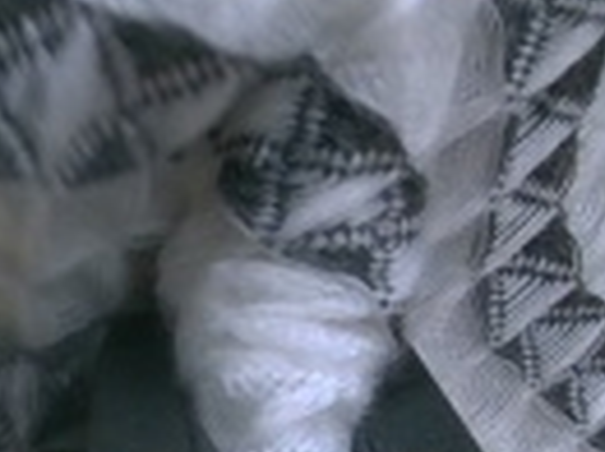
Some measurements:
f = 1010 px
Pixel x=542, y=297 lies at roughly 11.0 centimeters from the camera.
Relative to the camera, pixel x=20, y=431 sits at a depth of 9.2 centimeters.
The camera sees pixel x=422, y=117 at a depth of 8.8 centimeters.
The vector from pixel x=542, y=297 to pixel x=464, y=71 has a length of 3.0 centimeters.
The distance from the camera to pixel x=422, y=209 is 9.2 centimeters.
